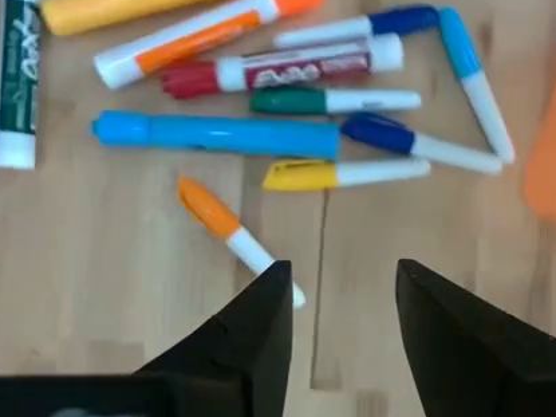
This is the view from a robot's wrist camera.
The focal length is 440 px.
The orange-capped marker seen at x=237, y=239 — left of the gripper or not? Answer: yes
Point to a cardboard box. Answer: I can't answer that: there isn't a cardboard box in the photo.
